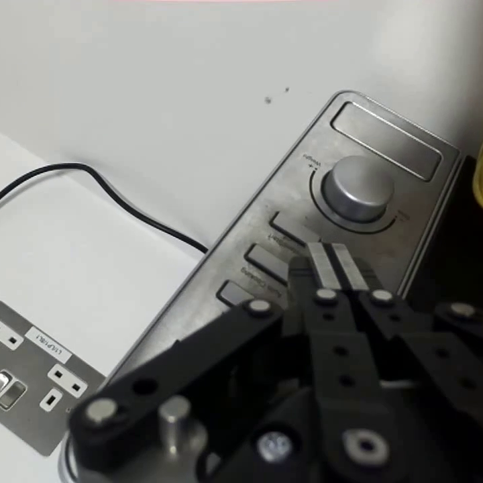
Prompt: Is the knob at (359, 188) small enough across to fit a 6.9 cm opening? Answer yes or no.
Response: yes

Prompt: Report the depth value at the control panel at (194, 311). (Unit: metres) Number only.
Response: 0.176

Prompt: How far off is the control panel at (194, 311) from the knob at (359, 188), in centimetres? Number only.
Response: 9.7

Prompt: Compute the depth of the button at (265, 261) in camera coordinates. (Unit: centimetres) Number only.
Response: 19.4

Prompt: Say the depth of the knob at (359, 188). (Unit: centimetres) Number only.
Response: 21.2

